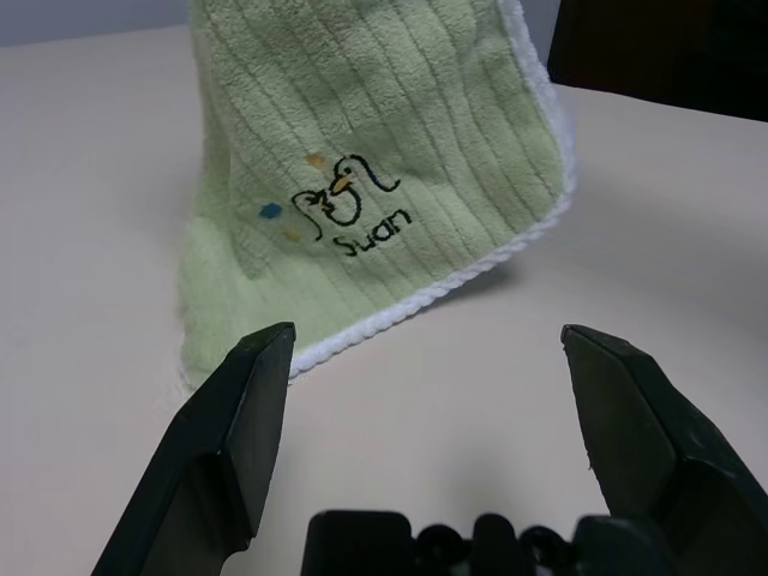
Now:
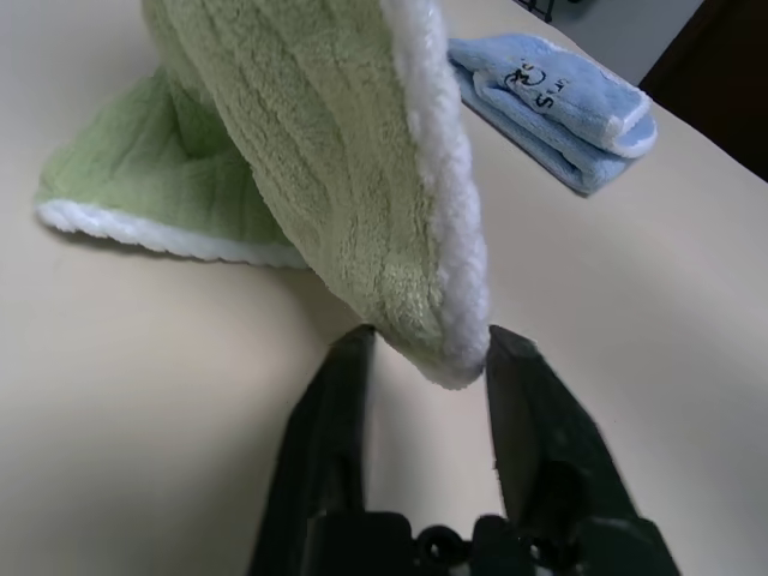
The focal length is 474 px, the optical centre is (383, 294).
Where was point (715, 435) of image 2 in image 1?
[727, 345]
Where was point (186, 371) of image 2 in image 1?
hidden
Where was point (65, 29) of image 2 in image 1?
[32, 245]
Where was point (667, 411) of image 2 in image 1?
[672, 343]
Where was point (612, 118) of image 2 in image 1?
hidden
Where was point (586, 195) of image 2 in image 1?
hidden
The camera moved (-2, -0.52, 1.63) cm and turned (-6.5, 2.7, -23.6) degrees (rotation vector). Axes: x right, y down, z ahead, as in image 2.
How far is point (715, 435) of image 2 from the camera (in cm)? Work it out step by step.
Match in image 1: (727, 345)
Lens distortion: small
Without the rotation = (727, 345) rotated by (6.5, -2.7, 23.6) degrees = (652, 414)
Disparity in x = 652 - 715 = -63 px
Pixels from centre = 652 - 383 = 269 px
Depth = (focal length * move right - pixels from centre * move ahead) / disparity = (474 * (-2) - 269 * 1.63) / (-63) = (-948 - 438.47) / (-63) = -1386.47 / (-63) = 22.0 cm
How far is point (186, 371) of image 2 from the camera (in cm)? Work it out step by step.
Match in image 1: hidden, so can't triangulate
Depth ~ 14.7 cm
